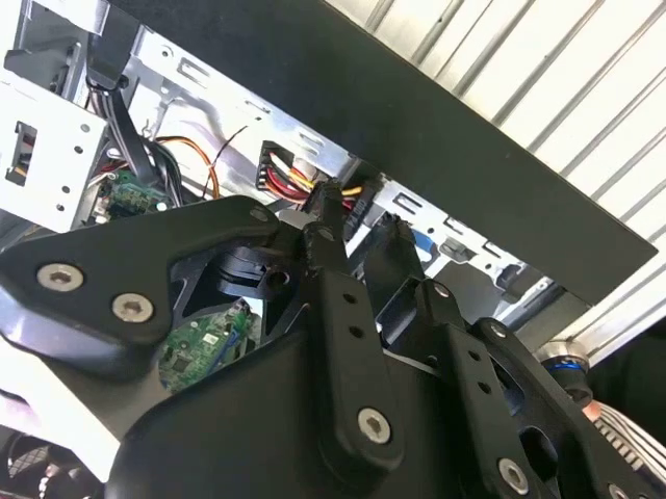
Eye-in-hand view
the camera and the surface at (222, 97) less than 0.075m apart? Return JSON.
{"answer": false}
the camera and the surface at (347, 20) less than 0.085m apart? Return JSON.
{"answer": false}
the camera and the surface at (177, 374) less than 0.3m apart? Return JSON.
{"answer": false}
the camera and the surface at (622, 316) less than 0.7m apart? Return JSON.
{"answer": true}
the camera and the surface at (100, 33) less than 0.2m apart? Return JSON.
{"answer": true}
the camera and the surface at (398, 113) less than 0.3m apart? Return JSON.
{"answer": true}
